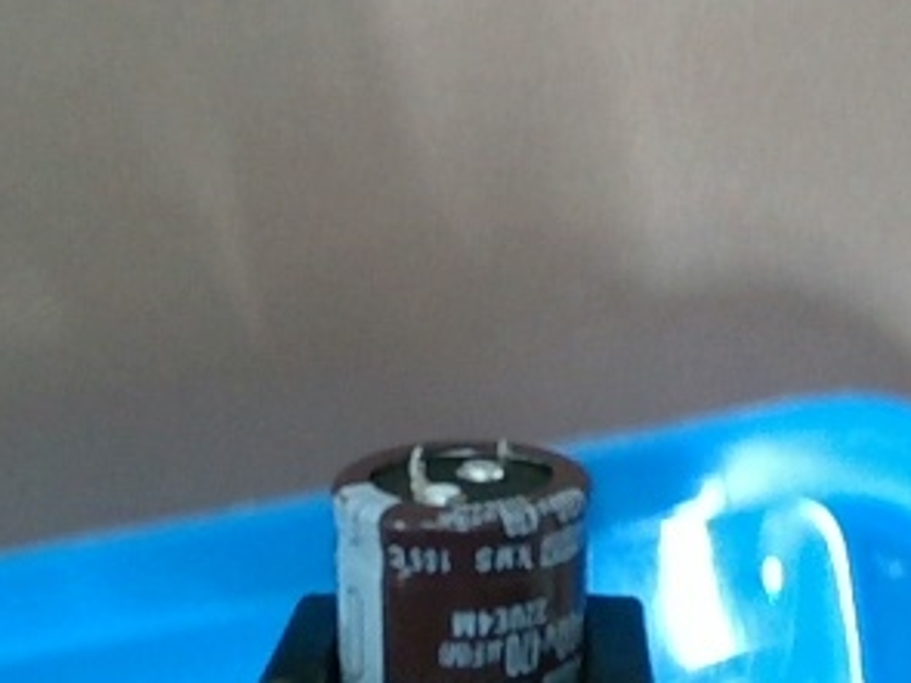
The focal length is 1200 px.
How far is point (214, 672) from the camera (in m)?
0.19
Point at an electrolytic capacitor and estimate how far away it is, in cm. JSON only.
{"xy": [464, 678], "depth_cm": 12.8}
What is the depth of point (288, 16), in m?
0.18
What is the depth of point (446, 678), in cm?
12.8
